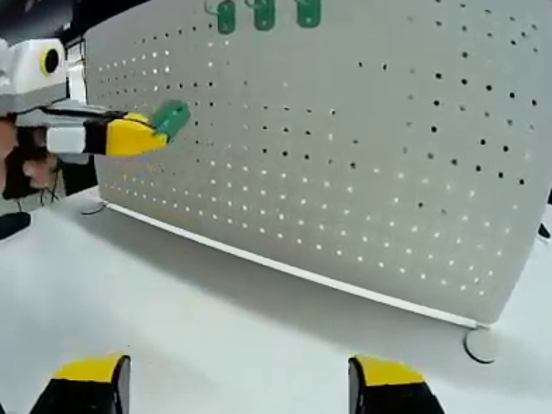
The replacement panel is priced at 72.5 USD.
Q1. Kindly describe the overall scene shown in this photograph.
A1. A light grey perforated board stands upright on a white surface, with several green pieces near its top edge. At the left, a gripper with yellow and black fingers holds another green piece close to the board. Two yellow and black fingertips are visible along the bottom edge of the view.

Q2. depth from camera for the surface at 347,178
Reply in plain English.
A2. Roughly 30.8 cm from the viewpoint.

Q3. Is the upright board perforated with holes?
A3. Yes, it is.

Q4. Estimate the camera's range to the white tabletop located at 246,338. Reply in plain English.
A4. The camera is 27.3 cm from the white tabletop located at 246,338.

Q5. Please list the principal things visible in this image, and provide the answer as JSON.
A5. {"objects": ["perforated board", "green pieces on the board", "green piece held by a gripper", "gripper with yellow and black fingers", "yellow and black fingertips at the bottom edge", "white surface"]}

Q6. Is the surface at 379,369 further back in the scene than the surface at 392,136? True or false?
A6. false

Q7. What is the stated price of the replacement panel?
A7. 72.5 USD

